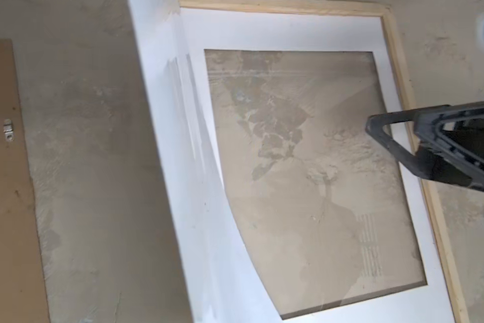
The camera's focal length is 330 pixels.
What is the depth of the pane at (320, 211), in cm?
39.4
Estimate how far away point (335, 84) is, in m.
0.458
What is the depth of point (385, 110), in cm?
47.4
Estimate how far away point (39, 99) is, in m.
0.352
